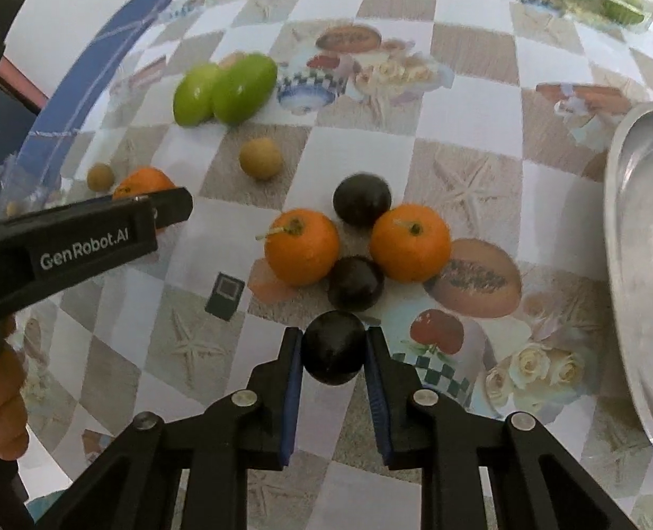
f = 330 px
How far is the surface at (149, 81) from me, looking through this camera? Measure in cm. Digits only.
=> 26.9
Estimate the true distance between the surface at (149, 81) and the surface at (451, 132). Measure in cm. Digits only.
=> 30.5
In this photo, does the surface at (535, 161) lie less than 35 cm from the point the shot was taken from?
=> Yep.
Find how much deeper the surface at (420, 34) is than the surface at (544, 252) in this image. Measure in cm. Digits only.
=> 5.3
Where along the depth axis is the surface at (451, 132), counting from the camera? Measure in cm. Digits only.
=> 17.3
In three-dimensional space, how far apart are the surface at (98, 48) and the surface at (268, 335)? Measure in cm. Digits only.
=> 59.8
